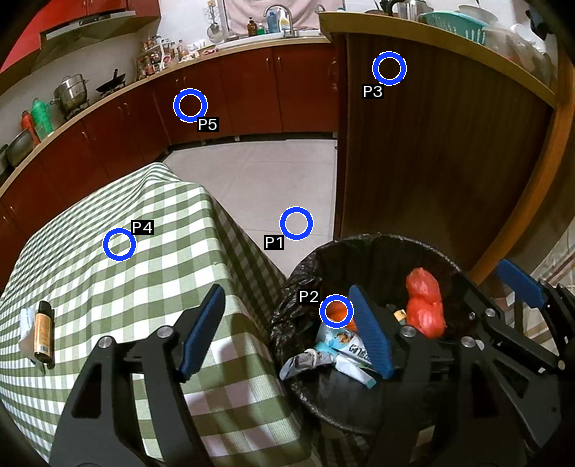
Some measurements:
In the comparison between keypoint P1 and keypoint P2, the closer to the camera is keypoint P2.
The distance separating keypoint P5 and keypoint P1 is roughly 129.4 centimetres.
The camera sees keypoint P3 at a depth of 27.6 centimetres.
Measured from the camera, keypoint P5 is 139.0 centimetres away.
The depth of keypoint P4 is 18.2 centimetres.
